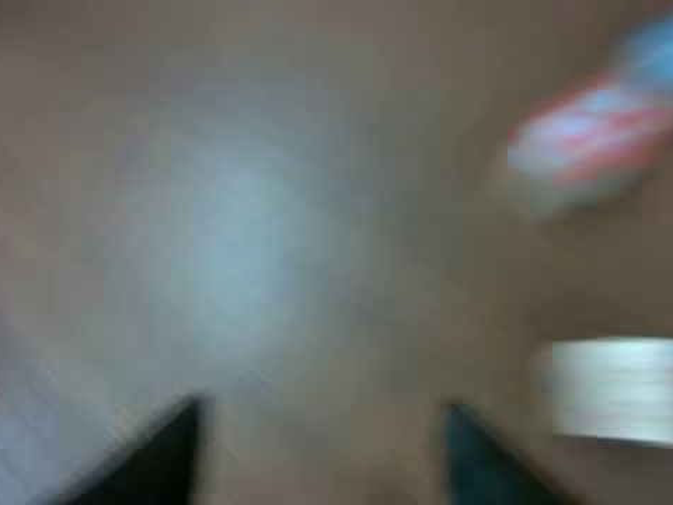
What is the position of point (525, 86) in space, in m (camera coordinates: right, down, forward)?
(0.092, -0.082, 0.225)

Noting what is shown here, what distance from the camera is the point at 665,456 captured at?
0.17m

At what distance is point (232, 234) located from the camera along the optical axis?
22.0 centimetres

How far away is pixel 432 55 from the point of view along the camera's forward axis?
9.37 inches

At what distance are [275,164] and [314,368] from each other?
0.10 m

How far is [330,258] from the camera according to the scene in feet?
0.69

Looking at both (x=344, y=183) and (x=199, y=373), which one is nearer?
(x=199, y=373)

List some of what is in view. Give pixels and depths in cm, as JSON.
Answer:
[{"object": "brown wooden tabletop", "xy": [230, 211], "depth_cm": 22.5}, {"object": "pale whitish block", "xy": [644, 379], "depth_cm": 15.0}, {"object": "red-and-white blurred block", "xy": [588, 140], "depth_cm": 18.1}]

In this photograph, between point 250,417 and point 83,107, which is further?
point 83,107

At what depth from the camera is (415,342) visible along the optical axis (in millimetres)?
193

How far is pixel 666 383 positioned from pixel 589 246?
6.4cm

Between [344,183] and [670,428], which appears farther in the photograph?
[344,183]

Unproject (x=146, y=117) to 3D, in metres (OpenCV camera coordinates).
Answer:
(-0.107, -0.076, 0.252)

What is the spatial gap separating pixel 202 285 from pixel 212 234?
26 millimetres

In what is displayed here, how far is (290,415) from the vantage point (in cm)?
19.0

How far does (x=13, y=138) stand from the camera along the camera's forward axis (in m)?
0.26

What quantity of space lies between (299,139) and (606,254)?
15.0 cm

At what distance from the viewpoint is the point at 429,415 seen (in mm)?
183
